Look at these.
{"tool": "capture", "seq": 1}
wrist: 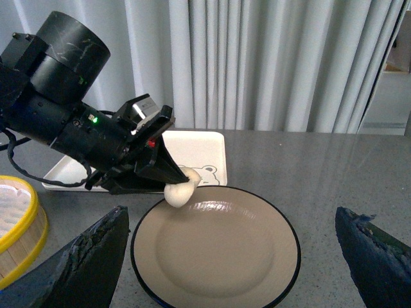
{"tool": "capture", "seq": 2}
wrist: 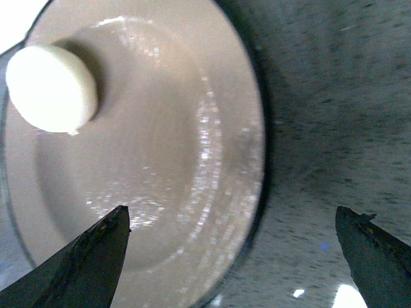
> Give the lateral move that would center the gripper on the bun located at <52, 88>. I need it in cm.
11.3 centimetres to the left.
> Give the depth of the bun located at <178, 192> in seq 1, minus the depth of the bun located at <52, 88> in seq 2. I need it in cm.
17.5 centimetres.
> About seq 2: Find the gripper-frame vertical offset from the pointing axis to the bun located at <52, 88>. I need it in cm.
2.4 centimetres up.
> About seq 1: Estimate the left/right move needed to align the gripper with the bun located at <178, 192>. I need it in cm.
4.5 centimetres to the left.
